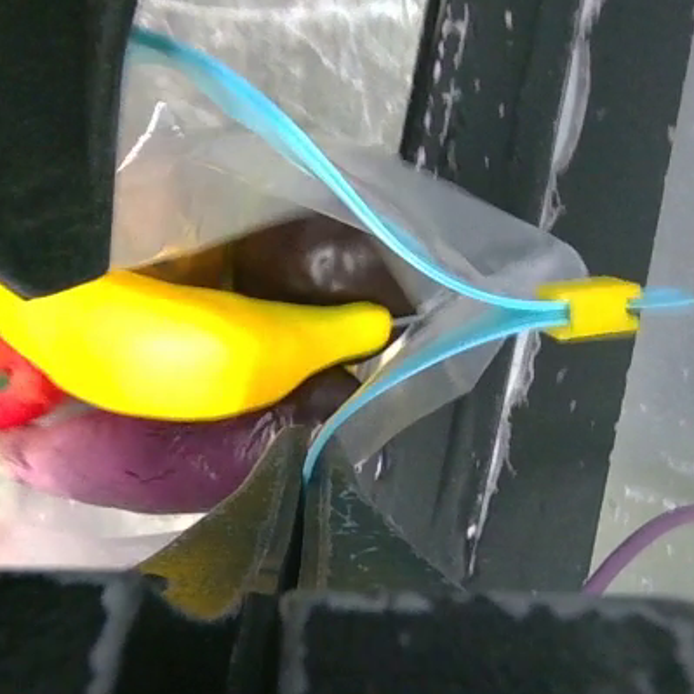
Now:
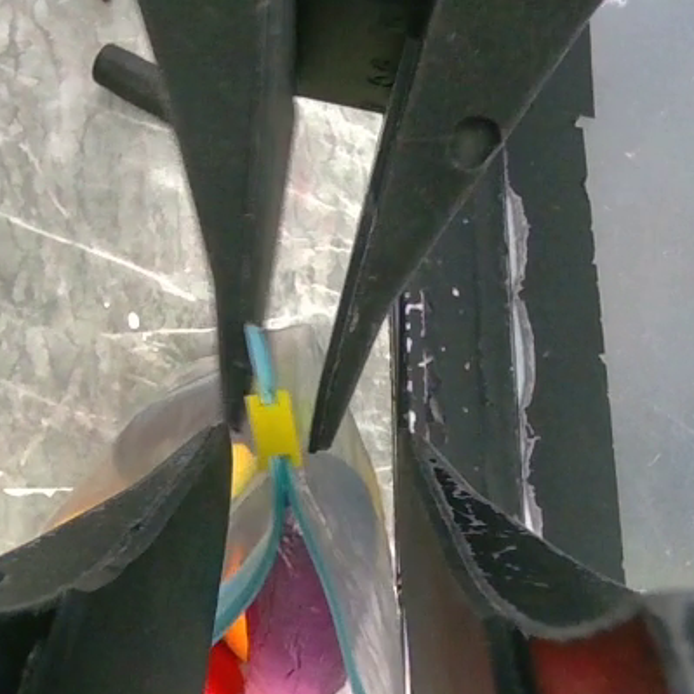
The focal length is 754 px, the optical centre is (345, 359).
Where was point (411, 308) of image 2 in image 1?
[448, 26]
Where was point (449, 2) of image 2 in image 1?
moved
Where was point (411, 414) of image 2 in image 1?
[421, 152]
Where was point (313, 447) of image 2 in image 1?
moved
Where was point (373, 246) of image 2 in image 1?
moved
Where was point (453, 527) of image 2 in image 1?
on the gripper
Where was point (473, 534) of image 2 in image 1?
on the gripper
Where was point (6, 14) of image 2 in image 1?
out of view
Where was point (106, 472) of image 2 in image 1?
hidden
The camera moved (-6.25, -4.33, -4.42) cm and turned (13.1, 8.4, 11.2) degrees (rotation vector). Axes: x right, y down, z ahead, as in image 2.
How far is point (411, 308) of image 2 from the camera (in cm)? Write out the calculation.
Match in image 1: (448, 26)
Lens distortion: small
Without the rotation = (448, 26) rotated by (-13.1, -8.4, -11.2) degrees = (288, 214)
Shift in x = 288 - 411 = -123 px
Pixels from centre = 288 - 345 = -57 px
Depth = (focal length * move right - pixels from centre * move ahead) / shift = (754 * (-6.25) - (-57) * (-4.42)) / (-123) = (-4712.5 - 251.94) / (-123) = -4964.44 / (-123) = 40.4 cm
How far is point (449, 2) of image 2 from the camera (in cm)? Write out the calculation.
Match in image 1: it moved, so can't triangulate
Depth by eye: about 9.8 cm
